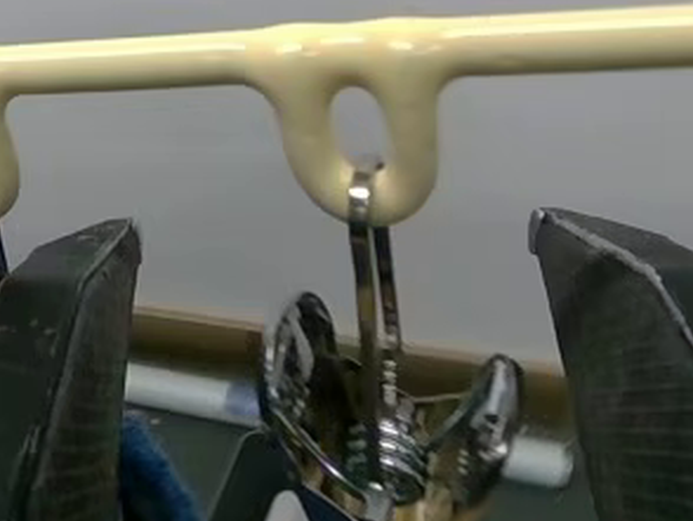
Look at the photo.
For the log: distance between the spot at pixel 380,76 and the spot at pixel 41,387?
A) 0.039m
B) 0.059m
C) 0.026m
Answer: B) 0.059m
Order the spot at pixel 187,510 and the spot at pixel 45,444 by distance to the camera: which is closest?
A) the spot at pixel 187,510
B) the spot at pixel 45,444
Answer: B) the spot at pixel 45,444
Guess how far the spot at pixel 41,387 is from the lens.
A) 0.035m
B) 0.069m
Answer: B) 0.069m
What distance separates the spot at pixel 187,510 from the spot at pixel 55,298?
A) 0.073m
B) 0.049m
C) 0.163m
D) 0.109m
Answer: A) 0.073m
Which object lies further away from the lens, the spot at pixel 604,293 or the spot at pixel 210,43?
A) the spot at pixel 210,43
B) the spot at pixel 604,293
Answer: A) the spot at pixel 210,43
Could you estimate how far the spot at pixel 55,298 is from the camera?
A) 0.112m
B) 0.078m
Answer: B) 0.078m
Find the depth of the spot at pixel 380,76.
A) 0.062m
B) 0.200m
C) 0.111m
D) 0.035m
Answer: C) 0.111m
